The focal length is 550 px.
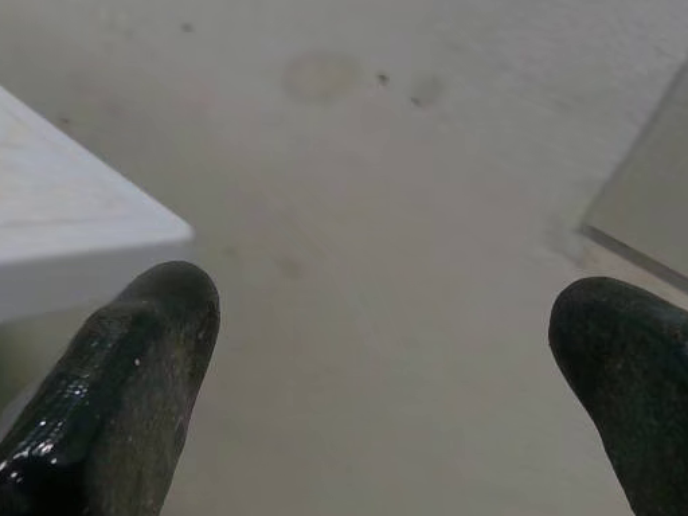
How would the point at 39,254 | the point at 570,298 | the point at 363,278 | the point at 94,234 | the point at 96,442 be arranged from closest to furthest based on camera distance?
1. the point at 96,442
2. the point at 570,298
3. the point at 39,254
4. the point at 94,234
5. the point at 363,278

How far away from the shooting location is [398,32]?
413 millimetres

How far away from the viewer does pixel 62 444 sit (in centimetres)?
5.7

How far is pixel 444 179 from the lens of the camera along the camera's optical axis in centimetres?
40.5

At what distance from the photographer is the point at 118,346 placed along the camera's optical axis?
0.223 ft

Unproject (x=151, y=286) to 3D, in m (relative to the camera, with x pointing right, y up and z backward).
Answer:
(-0.031, -0.005, -0.087)

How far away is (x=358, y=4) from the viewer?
1.411ft

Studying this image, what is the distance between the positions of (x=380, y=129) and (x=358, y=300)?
14.3cm

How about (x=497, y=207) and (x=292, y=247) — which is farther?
(x=292, y=247)

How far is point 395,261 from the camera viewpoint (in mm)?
438

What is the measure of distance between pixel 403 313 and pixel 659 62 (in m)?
0.245

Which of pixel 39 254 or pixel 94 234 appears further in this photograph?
pixel 94 234

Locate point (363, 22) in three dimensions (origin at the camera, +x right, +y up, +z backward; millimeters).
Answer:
(15, 187, -429)

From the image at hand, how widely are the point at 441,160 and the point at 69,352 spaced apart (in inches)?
14.33

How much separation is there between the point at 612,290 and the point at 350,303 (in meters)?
0.382

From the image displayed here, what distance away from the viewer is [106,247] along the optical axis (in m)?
0.349

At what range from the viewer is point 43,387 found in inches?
2.43

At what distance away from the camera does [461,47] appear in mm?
386

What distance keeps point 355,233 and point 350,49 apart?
0.493ft

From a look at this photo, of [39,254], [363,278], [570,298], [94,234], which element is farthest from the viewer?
[363,278]

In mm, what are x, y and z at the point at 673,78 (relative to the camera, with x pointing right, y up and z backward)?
(193, 105, -313)

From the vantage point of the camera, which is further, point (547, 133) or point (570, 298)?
point (547, 133)
